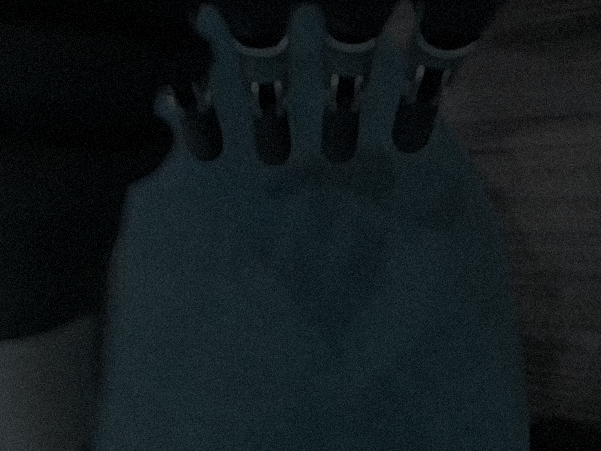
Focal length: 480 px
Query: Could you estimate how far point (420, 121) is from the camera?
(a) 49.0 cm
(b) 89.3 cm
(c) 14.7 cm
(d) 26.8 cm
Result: c
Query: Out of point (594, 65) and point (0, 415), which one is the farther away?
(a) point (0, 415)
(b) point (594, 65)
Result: b
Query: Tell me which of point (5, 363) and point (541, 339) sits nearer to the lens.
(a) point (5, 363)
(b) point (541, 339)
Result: a
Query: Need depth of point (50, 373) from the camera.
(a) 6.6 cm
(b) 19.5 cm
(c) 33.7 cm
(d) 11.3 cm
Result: a
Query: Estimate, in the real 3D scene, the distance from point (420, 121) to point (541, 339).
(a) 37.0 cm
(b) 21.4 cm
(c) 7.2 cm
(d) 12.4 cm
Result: a
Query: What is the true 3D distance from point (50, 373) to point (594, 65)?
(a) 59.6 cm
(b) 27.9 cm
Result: a
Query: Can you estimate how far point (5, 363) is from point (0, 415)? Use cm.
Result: 0.8 cm
